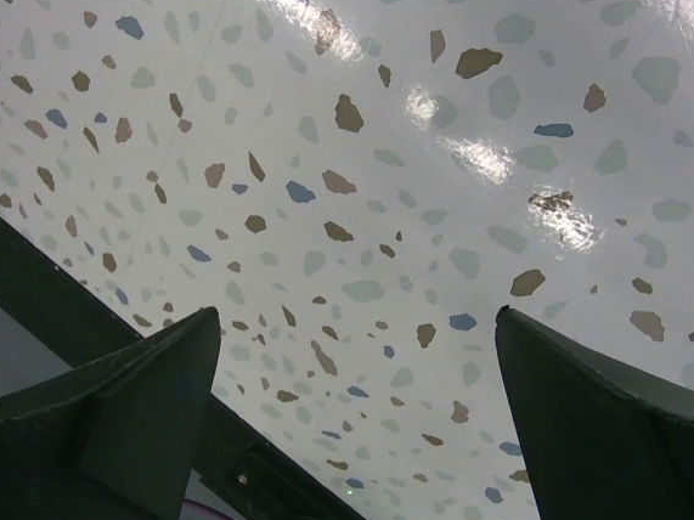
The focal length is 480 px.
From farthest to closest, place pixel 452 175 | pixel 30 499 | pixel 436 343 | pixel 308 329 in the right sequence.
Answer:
pixel 308 329 → pixel 436 343 → pixel 452 175 → pixel 30 499

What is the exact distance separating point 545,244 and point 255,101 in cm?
17.2

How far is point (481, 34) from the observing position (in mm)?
205

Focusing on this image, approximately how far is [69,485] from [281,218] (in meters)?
0.23

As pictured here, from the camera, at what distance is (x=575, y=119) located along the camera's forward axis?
20.5 cm

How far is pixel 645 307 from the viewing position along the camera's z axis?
230 millimetres

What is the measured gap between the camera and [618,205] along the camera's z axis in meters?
0.21

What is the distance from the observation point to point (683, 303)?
8.72 inches

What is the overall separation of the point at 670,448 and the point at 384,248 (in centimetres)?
21.5

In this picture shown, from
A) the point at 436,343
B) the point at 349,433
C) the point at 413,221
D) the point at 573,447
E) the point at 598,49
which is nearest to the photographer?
the point at 573,447

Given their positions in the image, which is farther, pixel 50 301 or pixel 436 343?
pixel 50 301

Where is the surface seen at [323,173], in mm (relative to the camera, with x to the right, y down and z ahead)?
(-13, -49, 269)

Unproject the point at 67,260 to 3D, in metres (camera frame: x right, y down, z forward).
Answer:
(-0.236, 0.001, 0.408)

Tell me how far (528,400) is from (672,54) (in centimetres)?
15.4

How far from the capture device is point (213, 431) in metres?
0.43

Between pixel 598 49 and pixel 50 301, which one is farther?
pixel 50 301

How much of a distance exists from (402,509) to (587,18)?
36.1 centimetres

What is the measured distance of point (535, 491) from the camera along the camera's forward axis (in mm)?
115

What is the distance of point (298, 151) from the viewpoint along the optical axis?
0.882ft

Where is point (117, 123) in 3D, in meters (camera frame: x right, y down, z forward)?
(-0.150, -0.089, 0.314)

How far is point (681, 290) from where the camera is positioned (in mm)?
219

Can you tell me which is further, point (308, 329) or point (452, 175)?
point (308, 329)

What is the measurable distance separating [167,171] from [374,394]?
0.21m
